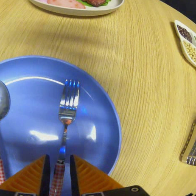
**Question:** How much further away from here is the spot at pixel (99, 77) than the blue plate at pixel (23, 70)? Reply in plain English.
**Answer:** The depth of the spot at pixel (99, 77) exceeds that of the blue plate at pixel (23, 70) by 48 mm.

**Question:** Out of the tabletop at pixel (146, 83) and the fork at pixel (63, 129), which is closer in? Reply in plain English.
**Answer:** Between the fork at pixel (63, 129) and the tabletop at pixel (146, 83), the nearer to the camera turns out to be the fork.

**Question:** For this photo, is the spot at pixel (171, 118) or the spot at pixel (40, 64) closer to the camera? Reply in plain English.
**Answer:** In the comparison between the spot at pixel (171, 118) and the spot at pixel (40, 64), the closer to the camera is the spot at pixel (40, 64).

